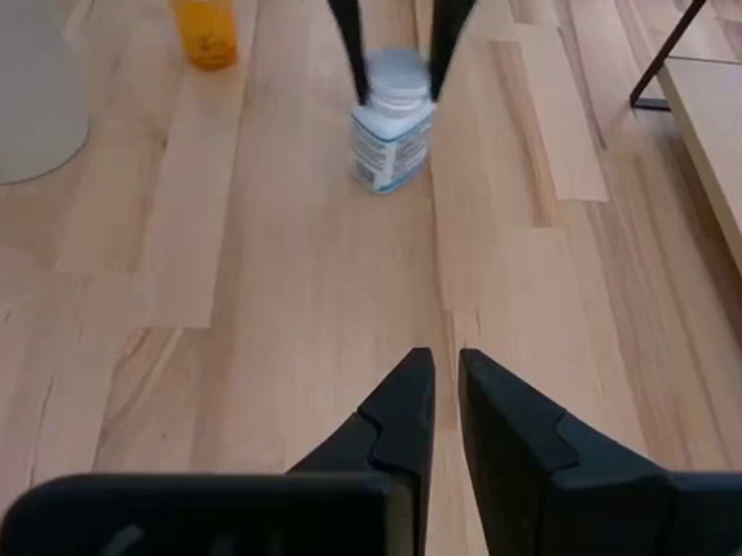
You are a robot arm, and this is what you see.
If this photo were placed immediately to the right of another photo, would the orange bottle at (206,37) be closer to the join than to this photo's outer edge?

Yes

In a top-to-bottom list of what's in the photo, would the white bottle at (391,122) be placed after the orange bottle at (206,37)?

Yes

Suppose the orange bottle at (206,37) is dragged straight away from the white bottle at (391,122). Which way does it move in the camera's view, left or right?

Left

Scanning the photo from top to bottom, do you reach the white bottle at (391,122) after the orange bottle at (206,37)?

Yes

